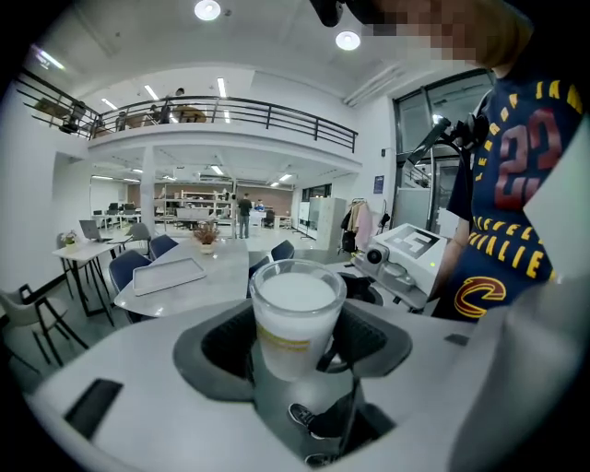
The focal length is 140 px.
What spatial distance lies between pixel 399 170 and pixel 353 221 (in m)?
1.806

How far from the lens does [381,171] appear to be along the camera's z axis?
2.966 meters

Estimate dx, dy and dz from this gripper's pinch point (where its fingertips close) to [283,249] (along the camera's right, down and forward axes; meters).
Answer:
(-0.119, 0.089, 1.132)

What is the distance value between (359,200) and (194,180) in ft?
12.891

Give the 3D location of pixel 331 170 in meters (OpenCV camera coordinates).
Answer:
(1.260, -2.253, 4.604)

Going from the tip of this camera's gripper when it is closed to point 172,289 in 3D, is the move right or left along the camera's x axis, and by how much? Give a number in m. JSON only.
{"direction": "left", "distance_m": 0.593}

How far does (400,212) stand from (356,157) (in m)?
1.924

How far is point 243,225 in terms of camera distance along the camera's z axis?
17.859ft

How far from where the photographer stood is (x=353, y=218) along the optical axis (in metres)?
3.213

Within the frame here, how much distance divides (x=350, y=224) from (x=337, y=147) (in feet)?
7.407

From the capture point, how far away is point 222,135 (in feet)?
7.842

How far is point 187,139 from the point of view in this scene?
2157mm

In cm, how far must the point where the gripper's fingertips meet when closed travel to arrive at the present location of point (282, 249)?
116.3

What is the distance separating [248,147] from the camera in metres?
2.634

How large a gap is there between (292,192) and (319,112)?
3.755 metres

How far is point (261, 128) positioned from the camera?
2549 mm

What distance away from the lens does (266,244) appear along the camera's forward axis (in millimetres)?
4889

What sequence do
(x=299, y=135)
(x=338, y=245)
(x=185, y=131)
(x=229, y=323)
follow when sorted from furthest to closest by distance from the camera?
(x=338, y=245) → (x=299, y=135) → (x=185, y=131) → (x=229, y=323)

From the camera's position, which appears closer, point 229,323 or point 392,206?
point 229,323

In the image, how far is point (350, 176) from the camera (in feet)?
13.209

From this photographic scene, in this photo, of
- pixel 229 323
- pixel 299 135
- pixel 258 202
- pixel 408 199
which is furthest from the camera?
pixel 258 202

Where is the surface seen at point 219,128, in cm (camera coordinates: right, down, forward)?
(-156.8, -217.4, 226.6)

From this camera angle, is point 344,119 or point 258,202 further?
point 258,202

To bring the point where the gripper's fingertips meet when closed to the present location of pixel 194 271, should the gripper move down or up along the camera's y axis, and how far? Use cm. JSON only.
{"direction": "down", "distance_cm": 16.4}

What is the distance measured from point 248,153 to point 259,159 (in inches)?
21.60

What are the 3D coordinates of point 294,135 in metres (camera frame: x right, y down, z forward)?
(-0.029, -2.243, 2.815)

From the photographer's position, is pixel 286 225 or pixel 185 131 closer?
pixel 185 131
